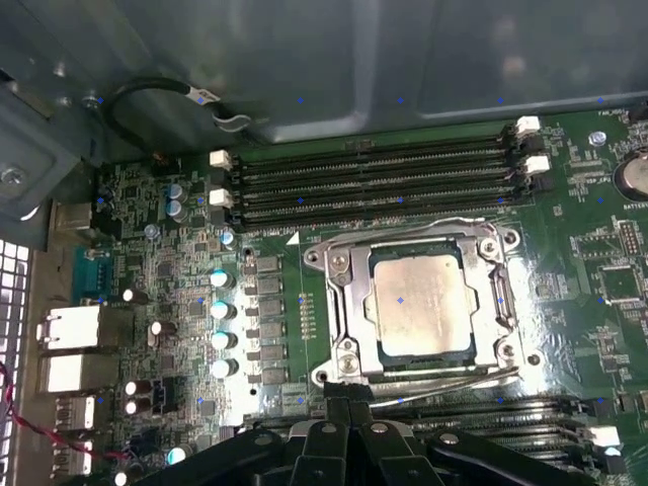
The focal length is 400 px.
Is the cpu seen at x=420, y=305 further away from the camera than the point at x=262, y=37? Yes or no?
Yes

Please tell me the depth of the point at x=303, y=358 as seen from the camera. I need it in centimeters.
~18.7 centimetres

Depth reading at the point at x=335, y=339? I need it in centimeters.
~18.4 centimetres

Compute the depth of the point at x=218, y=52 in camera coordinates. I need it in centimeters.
~15.3 centimetres

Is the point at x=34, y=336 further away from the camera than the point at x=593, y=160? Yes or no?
No

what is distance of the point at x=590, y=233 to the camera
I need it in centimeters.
~19.0 centimetres

